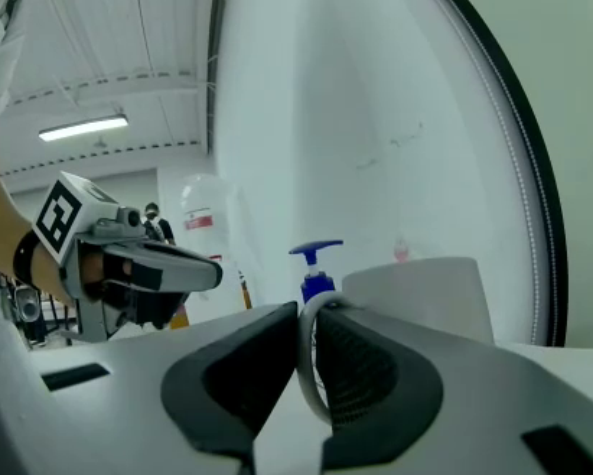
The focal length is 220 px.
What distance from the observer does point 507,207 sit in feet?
0.406

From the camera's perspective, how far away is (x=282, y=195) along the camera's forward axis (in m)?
0.571

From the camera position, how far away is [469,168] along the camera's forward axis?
0.449 ft

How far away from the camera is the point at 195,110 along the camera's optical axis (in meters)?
2.674

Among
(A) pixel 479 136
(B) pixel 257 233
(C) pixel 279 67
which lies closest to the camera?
(A) pixel 479 136

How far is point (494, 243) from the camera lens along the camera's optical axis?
134 mm

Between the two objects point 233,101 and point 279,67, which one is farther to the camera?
point 233,101

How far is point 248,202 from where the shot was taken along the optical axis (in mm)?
1030

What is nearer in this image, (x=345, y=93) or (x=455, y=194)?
(x=455, y=194)

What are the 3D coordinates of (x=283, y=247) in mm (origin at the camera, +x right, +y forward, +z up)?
(-38, 643, -30)

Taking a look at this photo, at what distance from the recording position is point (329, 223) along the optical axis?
0.369 metres

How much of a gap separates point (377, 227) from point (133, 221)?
0.283 metres

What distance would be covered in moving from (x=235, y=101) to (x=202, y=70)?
4.277ft

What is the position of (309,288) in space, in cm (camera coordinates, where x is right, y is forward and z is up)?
(1.1, 19.7, -4.6)

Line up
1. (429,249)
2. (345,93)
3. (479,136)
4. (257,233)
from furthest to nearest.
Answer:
(257,233) > (345,93) > (429,249) > (479,136)

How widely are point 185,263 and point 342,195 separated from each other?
230mm

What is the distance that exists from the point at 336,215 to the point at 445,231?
0.185 m

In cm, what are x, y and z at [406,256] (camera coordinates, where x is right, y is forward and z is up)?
(12.0, 22.6, -2.3)

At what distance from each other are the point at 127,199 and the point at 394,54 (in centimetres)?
467.0

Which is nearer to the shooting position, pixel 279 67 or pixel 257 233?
pixel 279 67

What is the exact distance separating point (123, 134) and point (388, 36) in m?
4.113

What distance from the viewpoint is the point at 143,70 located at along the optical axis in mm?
1653

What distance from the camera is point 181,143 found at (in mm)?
3538
